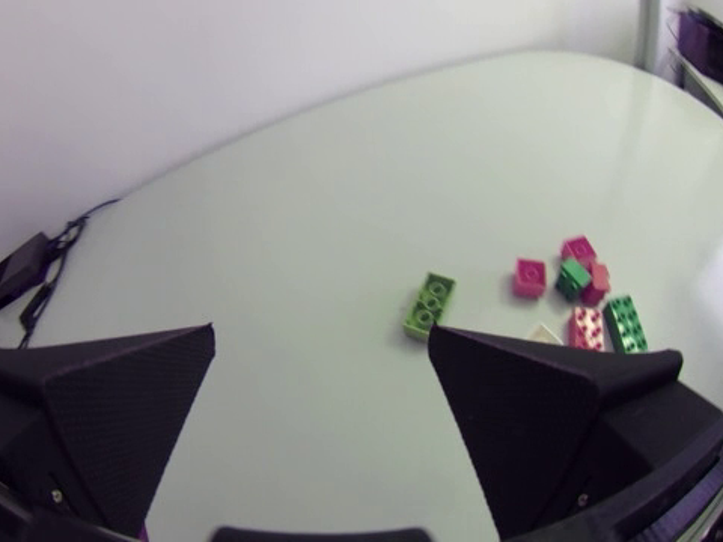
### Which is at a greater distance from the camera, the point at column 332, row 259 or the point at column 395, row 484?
point at column 332, row 259

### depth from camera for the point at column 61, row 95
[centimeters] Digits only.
37.9

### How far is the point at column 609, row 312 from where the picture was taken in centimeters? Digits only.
28.2

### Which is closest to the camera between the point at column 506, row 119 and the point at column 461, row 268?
point at column 461, row 268

